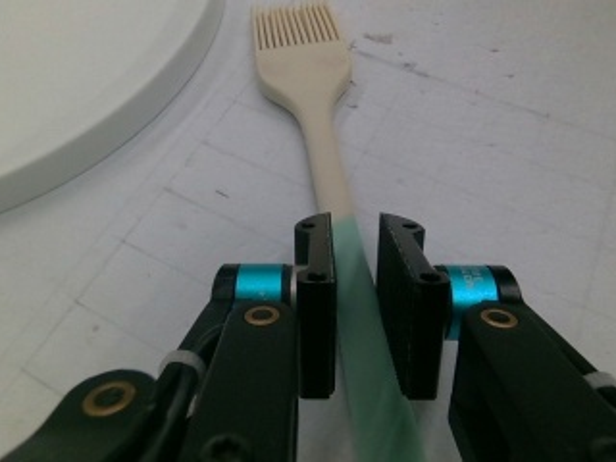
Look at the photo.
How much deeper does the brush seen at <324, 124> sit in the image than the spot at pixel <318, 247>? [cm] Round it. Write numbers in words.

five centimetres

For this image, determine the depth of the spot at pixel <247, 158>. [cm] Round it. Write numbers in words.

thirteen centimetres

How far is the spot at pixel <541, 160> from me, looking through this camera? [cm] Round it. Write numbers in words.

thirteen centimetres

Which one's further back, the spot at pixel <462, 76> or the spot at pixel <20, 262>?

the spot at pixel <462, 76>

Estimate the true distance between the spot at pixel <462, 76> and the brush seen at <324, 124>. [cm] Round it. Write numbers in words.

five centimetres

